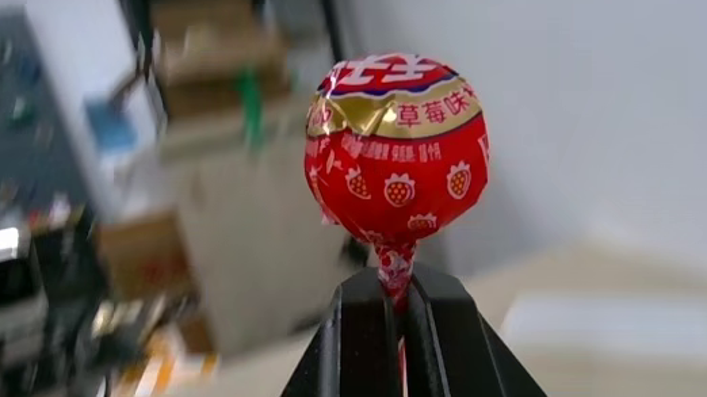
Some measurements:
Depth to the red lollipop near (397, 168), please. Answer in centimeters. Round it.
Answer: ~8 centimeters
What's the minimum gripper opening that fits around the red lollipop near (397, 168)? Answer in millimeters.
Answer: ~30 millimeters
